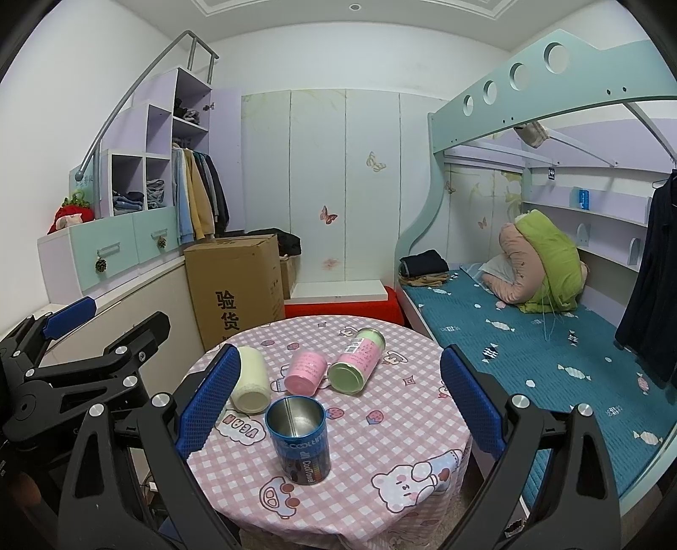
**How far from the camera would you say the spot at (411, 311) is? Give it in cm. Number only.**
153.0

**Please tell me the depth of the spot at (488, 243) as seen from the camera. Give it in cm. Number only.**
189.7

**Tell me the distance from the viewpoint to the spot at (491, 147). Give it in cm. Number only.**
129.8

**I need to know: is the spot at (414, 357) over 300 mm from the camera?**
yes

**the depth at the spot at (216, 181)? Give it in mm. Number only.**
1565

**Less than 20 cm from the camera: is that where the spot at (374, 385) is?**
no

